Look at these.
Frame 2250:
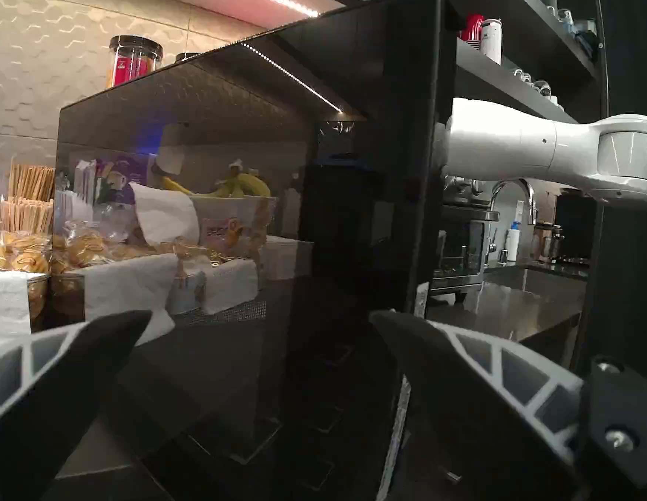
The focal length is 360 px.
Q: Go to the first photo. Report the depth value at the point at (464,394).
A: around 8.1 cm
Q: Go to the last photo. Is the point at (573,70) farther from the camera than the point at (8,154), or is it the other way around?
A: the point at (573,70)
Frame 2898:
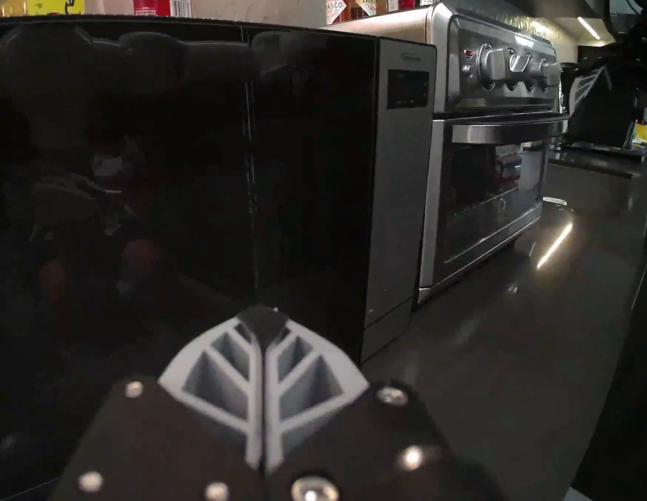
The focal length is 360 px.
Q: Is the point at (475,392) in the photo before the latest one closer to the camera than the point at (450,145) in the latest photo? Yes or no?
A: yes
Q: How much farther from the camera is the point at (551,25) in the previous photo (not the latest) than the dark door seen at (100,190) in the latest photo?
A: 112.7 cm
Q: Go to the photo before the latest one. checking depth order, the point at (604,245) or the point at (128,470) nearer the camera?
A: the point at (128,470)
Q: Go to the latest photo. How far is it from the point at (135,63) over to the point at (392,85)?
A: around 19.5 cm
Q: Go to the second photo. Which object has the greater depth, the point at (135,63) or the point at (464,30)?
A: the point at (464,30)
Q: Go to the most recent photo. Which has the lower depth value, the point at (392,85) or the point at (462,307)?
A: the point at (392,85)
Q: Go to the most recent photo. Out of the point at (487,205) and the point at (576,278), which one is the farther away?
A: the point at (576,278)
